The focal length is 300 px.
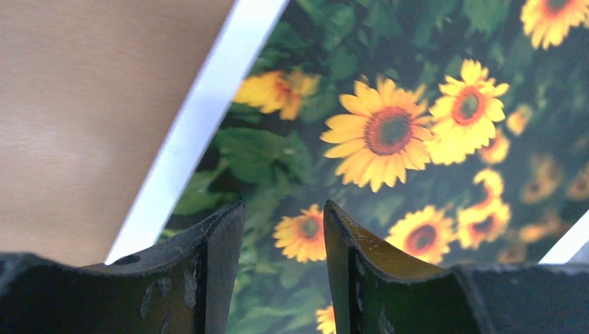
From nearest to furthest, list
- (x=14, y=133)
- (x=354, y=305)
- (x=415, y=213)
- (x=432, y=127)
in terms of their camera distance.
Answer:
(x=354, y=305), (x=14, y=133), (x=432, y=127), (x=415, y=213)

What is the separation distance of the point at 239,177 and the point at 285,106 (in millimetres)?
40

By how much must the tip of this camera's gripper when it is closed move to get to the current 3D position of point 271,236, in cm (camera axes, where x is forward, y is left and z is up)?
(1.8, 0.6, -2.0)

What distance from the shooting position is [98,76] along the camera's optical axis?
109 millimetres

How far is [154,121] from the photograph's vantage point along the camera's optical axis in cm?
12.2

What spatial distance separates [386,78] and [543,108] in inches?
5.19

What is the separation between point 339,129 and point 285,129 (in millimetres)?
29

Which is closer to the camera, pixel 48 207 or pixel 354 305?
pixel 354 305

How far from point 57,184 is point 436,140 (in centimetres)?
19.3

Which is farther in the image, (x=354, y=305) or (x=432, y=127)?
(x=432, y=127)

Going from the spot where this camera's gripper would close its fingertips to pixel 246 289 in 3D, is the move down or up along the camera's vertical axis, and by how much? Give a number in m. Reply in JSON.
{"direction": "down", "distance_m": 0.054}

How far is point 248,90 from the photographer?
0.428ft

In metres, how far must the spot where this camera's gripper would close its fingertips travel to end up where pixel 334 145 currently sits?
0.041

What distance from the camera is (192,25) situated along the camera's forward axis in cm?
11.3

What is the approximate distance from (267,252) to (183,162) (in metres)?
0.072

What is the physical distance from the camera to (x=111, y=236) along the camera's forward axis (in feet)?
0.446

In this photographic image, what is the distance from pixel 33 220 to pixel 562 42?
29.6 centimetres

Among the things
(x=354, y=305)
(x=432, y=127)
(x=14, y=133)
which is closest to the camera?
(x=354, y=305)

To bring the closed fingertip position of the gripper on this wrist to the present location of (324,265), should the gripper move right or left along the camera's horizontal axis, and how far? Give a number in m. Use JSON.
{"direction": "right", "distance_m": 0.025}

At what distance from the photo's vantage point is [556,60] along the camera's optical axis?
0.612ft

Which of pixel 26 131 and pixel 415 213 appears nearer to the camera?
pixel 26 131

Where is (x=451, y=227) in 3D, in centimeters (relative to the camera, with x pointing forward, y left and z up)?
(22.0, -11.6, -4.3)

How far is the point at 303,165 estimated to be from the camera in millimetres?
156

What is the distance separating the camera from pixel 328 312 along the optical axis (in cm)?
21.3

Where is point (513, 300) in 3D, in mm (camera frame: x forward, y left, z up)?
(31, -23, -14)

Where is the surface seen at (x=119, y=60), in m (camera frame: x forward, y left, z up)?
(0.110, 0.064, 0.040)

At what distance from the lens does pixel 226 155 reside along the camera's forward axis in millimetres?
139
